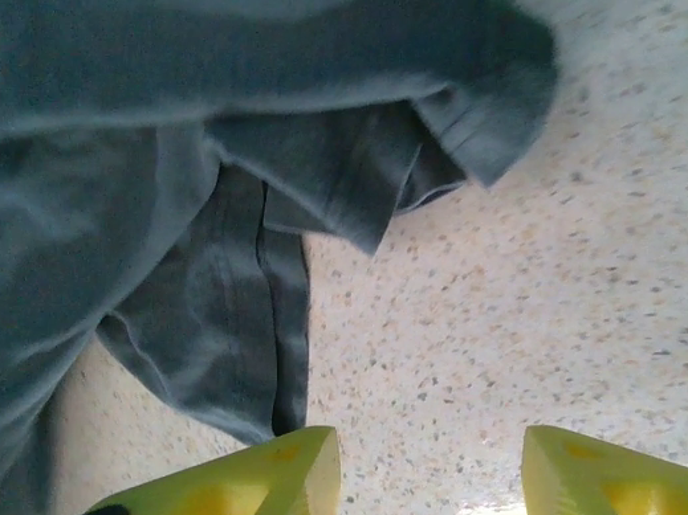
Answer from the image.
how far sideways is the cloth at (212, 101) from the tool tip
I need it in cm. left: 7.5 cm
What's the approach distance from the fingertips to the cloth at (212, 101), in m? about 0.118 m
